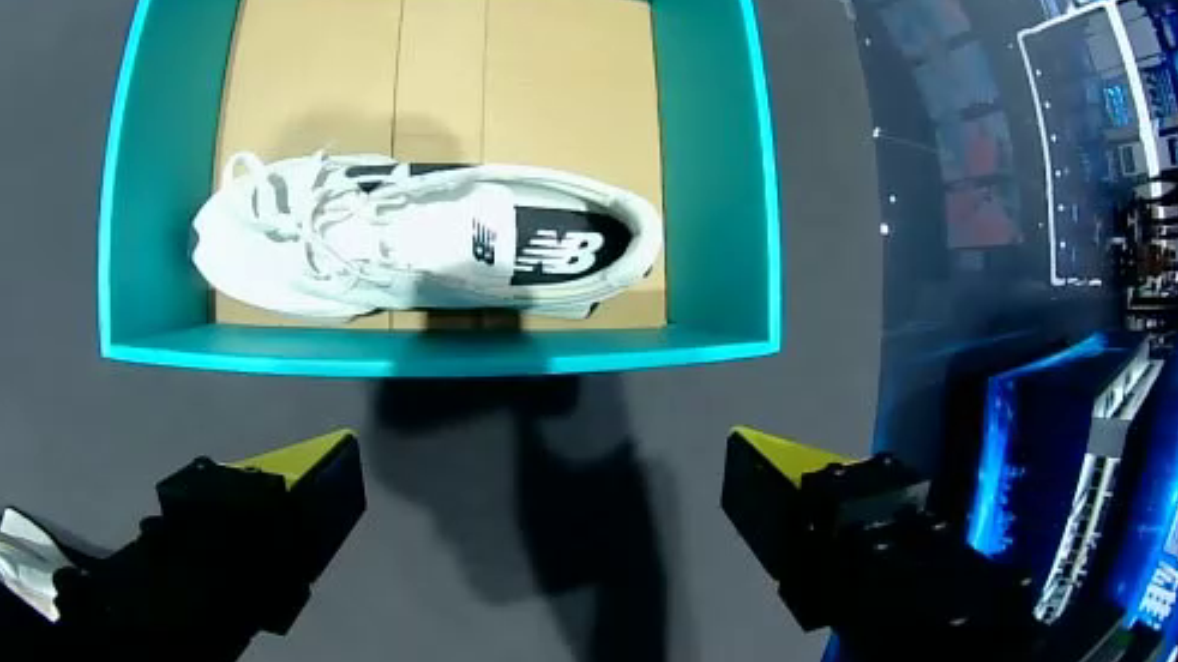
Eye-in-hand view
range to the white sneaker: 268 millimetres
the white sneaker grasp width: 77 millimetres
